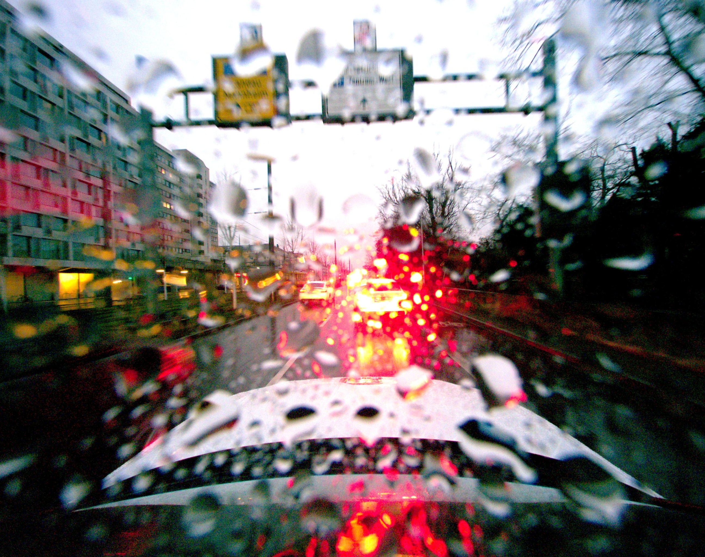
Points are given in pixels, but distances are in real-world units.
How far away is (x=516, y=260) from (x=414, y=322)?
28.8ft

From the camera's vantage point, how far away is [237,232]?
40.4 ft

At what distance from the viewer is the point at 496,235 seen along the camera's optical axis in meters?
13.6

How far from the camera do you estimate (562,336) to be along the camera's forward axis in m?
6.10

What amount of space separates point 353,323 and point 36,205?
44609 millimetres

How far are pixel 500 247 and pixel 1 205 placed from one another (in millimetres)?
47245

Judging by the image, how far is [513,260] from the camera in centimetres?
1446

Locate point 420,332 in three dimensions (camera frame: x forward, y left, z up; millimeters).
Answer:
(7893, -1886, -1644)

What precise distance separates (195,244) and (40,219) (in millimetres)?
45993

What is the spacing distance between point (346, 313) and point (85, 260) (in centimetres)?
4608

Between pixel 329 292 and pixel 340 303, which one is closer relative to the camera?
pixel 340 303

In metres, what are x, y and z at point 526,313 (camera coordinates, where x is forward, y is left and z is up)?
(7.51, -4.83, -1.04)

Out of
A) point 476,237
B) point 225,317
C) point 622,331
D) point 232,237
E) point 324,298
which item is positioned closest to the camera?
point 622,331

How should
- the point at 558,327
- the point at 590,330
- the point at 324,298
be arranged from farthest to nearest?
the point at 324,298 > the point at 558,327 > the point at 590,330

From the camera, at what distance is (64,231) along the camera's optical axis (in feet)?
110

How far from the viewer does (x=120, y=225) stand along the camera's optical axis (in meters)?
41.3

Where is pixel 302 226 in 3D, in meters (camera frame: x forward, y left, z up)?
(22.30, 4.69, 4.17)

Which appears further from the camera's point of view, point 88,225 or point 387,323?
point 88,225

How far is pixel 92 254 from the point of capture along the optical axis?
36799mm

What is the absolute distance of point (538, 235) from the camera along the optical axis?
267 inches

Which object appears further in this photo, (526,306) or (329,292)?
(329,292)

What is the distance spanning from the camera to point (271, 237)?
56.0 ft

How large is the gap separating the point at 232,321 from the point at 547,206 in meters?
9.90
